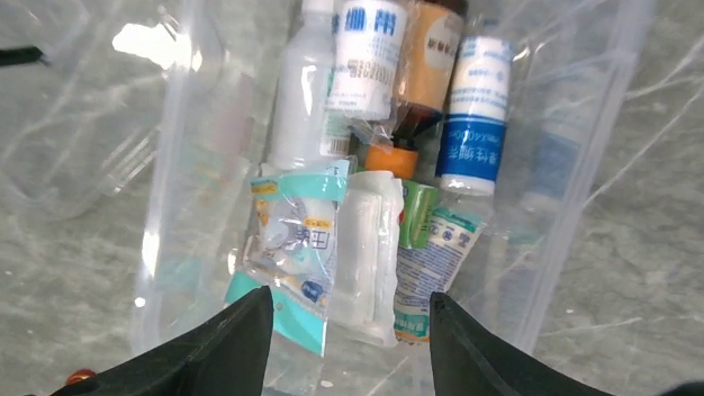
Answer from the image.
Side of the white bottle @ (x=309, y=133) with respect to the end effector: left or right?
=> Left
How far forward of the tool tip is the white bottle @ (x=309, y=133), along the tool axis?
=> 12.8 cm
